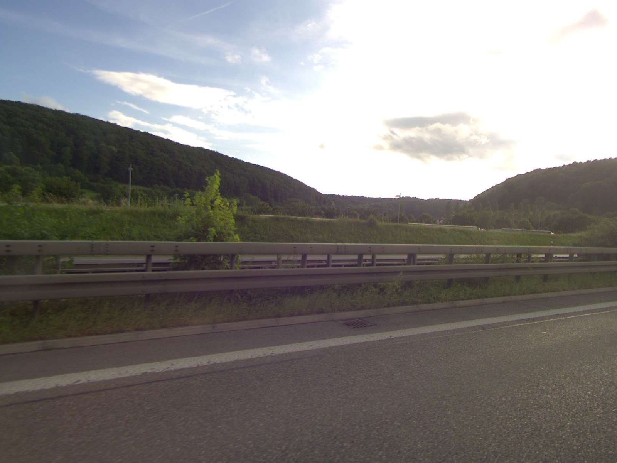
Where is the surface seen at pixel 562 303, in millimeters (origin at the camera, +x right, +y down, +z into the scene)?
(5765, 1571, 8296)

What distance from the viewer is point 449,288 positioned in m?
8.51

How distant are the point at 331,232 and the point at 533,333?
26383mm

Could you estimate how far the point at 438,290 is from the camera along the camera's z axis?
8.16 meters

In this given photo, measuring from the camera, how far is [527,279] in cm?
1023

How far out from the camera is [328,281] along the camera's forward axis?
22.9 feet

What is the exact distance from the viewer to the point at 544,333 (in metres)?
5.72

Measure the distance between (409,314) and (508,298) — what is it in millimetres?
3382

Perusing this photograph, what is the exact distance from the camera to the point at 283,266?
7.40 metres

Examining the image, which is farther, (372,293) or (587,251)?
(587,251)

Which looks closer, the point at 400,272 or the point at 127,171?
the point at 400,272

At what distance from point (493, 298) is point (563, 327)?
7.69 ft

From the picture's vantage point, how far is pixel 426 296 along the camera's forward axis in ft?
25.5

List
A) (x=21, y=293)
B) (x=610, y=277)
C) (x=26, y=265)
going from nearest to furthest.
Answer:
1. (x=21, y=293)
2. (x=26, y=265)
3. (x=610, y=277)

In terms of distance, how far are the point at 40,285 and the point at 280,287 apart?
143 inches

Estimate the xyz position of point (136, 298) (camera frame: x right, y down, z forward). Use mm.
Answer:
(-2535, 947, 5759)

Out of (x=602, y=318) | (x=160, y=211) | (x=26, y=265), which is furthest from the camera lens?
(x=160, y=211)

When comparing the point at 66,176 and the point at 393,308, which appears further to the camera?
the point at 66,176

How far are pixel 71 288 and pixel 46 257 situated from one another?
138 cm

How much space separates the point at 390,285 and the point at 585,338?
352 centimetres

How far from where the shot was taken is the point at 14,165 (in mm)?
77761

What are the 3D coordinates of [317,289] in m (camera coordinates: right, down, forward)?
(0.18, 1.07, 7.34)

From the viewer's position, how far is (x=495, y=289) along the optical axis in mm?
9030
